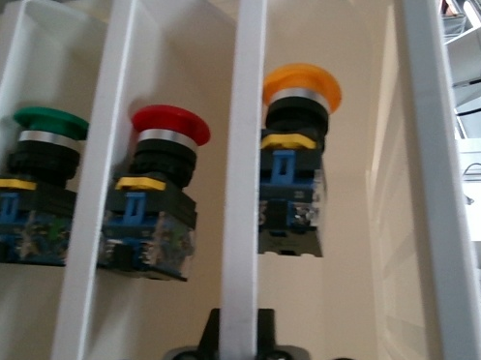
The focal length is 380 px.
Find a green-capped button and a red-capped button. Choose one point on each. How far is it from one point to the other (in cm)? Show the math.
Green-capped button: pixel (33, 117), depth ~ 18.1 cm
Red-capped button: pixel (156, 116), depth ~ 17.3 cm
Offset across the image ~ 6.3 cm
Depth offset = 18.1 - 17.3 = 0.8 cm
Distance = sqrt(offset across the image**2 + depth offset**2) = sqrt(6.3**2 + 0.8**2) = 6.4 cm
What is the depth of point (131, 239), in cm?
15.0
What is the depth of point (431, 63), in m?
0.126
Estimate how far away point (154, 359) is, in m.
0.171
